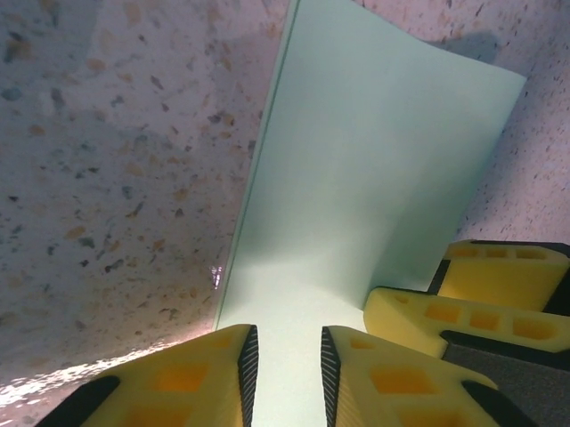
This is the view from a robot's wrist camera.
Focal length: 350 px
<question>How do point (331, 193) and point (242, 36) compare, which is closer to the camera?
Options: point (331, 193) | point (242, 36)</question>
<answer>point (242, 36)</answer>
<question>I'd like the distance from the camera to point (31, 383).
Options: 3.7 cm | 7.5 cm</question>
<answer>7.5 cm</answer>
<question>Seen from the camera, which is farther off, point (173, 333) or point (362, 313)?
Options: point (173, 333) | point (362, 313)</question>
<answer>point (362, 313)</answer>
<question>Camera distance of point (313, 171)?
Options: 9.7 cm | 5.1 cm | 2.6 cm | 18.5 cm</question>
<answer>9.7 cm</answer>
